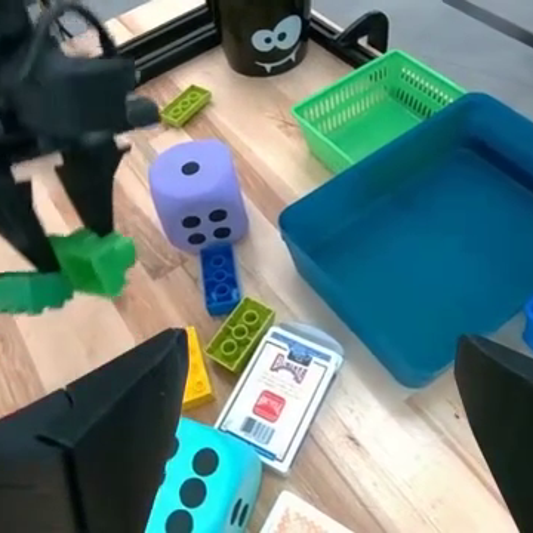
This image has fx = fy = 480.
Q1. Sideways, where's the studded plastic brick at (236, 341) compared to the fingertips? Use a full sentence.
A1. The lateral move that lines the hand up with the studded plastic brick at (236, 341) is 1.9 inches to the left.

Q2. How far off is the purple die at (193, 176) from the hand's fingertips? Use a full sentence.
A2. The Euclidean distance from the gripper fingertips to the purple die at (193, 176) is 13.7 inches.

Q3. Robot, how far forward along the gripper's pointing direction is the studded plastic brick at (236, 341) from your fingertips? Use a full sentence.
A3. Moving straight along its axis, the tool tip reaches the level of the studded plastic brick at (236, 341) after 10.6 inches.

